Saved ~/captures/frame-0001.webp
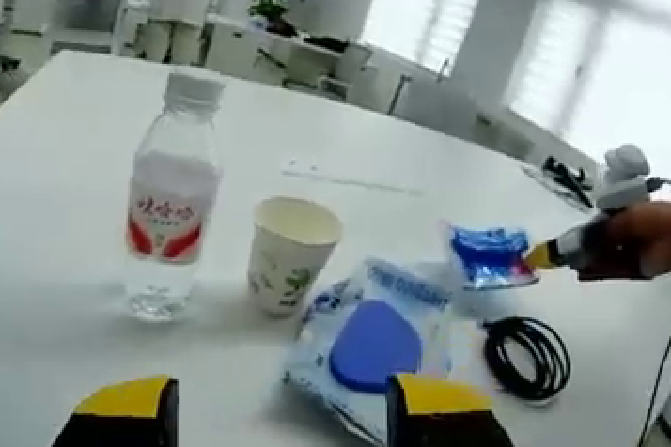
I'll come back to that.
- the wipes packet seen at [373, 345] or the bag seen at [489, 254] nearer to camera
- In the depth comparison of the wipes packet seen at [373, 345] and the bag seen at [489, 254], the closer one is the wipes packet.
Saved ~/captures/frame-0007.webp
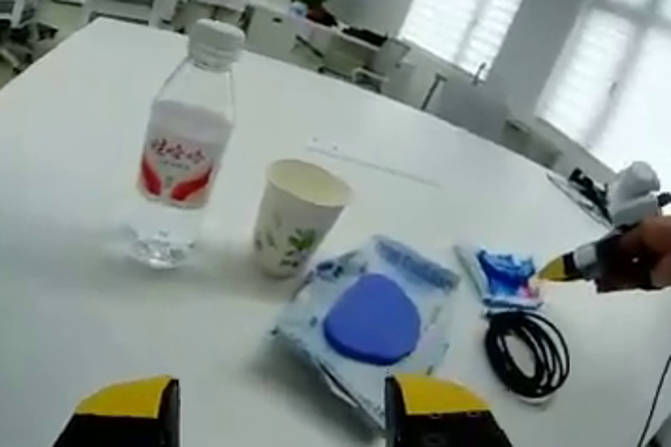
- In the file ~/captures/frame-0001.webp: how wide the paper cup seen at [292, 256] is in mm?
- From the image, the width of the paper cup seen at [292, 256] is estimated at 58 millimetres.
